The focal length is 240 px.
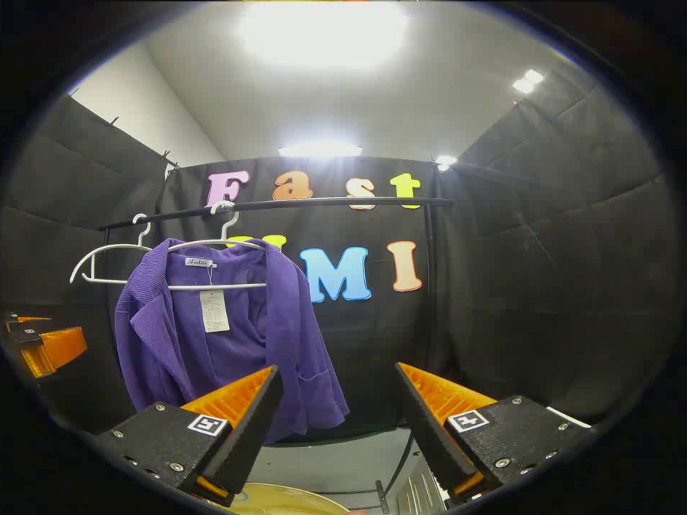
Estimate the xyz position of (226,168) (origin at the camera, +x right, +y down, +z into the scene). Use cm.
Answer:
(-71.8, -63.3, 119.0)

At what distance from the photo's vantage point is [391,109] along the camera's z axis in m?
2.061

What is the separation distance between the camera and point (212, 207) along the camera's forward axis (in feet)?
1.280

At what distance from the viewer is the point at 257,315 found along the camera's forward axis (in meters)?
0.448

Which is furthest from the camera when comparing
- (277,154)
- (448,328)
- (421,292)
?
(277,154)

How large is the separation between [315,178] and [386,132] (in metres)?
1.953

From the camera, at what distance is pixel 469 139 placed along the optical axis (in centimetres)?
242.2

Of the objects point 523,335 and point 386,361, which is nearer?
point 523,335

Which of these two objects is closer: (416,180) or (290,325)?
(290,325)

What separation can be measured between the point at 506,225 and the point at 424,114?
2.260 metres

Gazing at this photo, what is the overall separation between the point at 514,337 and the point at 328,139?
9.948 feet

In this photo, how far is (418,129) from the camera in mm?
2404

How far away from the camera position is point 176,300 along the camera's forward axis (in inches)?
12.84

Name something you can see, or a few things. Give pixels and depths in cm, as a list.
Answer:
- jacket (220,343): 37.6 cm

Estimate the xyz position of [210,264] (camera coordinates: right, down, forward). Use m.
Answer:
(-0.253, 0.013, 0.383)

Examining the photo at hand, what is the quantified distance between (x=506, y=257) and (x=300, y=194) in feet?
3.532

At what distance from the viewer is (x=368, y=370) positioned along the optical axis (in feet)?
3.349

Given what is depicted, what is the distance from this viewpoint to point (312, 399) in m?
0.471
